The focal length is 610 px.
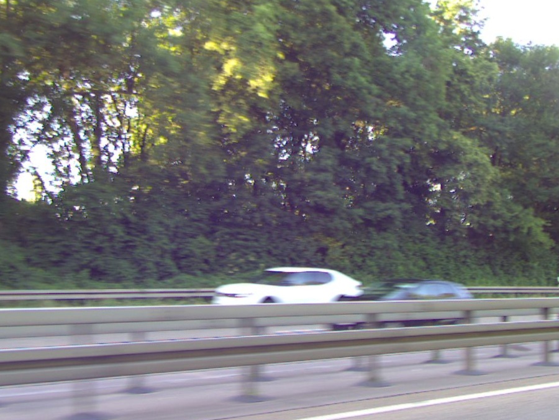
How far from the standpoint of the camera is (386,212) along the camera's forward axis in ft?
109

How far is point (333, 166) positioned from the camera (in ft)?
101

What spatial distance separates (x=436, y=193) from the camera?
34.8 meters

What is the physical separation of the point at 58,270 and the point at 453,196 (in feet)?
70.5

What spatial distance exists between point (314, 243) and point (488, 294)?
21.5m

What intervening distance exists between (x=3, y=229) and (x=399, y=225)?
69.1 ft

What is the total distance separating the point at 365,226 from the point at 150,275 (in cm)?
1195

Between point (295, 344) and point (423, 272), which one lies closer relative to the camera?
point (295, 344)

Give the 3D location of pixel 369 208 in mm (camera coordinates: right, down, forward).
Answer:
(4547, -59, 32422)

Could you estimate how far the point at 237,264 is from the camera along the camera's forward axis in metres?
28.9

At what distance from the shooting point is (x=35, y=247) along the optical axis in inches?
960

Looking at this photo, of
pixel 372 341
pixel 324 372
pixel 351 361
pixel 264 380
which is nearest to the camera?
pixel 372 341

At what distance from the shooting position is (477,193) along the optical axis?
34457mm

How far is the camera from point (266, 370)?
31.7ft

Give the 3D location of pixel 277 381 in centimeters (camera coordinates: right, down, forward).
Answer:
(-3, 227, 840)

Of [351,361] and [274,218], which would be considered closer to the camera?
[351,361]

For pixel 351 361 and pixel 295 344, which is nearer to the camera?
pixel 295 344

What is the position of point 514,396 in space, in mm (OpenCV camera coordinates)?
(2638, 2040, 7213)

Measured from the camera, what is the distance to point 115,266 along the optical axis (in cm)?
2516

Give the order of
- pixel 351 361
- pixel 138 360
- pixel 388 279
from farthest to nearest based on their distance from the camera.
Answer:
pixel 388 279 → pixel 351 361 → pixel 138 360

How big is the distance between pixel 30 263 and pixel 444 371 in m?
19.5

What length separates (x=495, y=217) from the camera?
35174 millimetres

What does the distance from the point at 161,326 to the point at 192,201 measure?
2051 centimetres
